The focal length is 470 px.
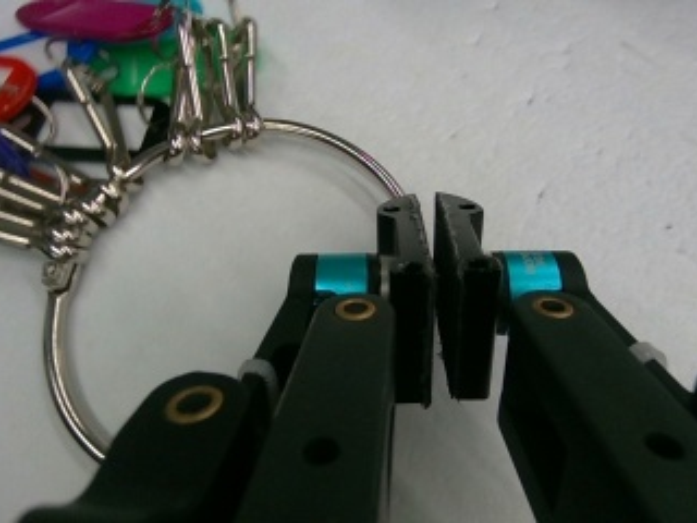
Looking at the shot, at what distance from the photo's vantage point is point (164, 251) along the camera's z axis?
0.11m

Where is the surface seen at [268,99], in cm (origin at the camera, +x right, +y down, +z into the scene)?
(-2.2, -4.5, 13.4)

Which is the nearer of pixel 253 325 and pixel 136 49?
pixel 253 325

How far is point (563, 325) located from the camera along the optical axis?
0.07 m

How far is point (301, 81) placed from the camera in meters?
0.14

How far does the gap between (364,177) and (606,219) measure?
0.06 meters

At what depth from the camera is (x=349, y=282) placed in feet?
0.28

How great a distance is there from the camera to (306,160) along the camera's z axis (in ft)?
0.41

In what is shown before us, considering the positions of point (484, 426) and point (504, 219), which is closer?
point (484, 426)

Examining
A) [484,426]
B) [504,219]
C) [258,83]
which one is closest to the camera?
[484,426]

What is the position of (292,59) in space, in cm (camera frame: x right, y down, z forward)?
(-1.6, -5.9, 14.0)

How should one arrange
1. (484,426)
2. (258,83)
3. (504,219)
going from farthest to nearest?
(258,83) > (504,219) > (484,426)

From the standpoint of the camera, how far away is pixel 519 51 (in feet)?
0.46

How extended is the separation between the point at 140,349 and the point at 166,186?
0.04m

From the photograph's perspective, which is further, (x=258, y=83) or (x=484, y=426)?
(x=258, y=83)

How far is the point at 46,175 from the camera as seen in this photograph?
113 mm

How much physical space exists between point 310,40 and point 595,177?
9.2 cm

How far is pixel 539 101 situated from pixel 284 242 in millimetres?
83

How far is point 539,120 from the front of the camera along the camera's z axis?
12.9cm

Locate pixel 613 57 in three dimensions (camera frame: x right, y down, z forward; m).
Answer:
(0.083, -0.064, 0.142)

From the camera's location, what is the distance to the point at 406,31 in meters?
0.14

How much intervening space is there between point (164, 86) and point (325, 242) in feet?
0.20
